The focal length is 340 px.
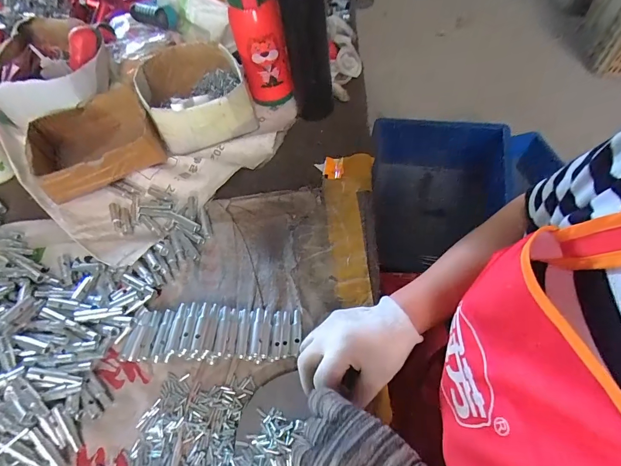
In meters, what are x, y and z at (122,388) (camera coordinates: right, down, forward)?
(-0.206, 0.171, 0.373)

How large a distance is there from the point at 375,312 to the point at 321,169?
0.817 feet

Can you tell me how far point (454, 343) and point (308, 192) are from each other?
0.916ft

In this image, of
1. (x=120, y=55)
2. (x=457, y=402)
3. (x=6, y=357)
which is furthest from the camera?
(x=120, y=55)

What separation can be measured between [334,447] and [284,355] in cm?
14.5

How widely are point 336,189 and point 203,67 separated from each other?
0.31m

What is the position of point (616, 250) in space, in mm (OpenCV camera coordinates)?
(181, 10, 201)

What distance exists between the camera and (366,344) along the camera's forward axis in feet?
1.03

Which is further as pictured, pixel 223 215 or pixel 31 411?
pixel 223 215

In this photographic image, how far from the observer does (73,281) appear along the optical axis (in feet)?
1.45

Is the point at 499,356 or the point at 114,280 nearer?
the point at 499,356

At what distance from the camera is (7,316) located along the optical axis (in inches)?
14.97

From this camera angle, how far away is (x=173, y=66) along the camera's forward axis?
1.813ft

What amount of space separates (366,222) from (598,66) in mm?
1167

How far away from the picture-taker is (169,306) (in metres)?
0.42

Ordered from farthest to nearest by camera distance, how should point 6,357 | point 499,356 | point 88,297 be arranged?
point 88,297 > point 6,357 > point 499,356

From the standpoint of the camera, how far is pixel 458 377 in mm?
273

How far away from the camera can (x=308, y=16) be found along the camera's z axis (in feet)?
1.42

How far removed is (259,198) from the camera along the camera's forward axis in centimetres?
49.2

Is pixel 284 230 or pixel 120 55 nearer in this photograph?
pixel 284 230

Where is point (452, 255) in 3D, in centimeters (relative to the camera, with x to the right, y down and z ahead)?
(15.4, 2.5, 36.8)

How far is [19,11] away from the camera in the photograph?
2.156 ft

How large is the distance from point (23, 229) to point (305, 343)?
444mm
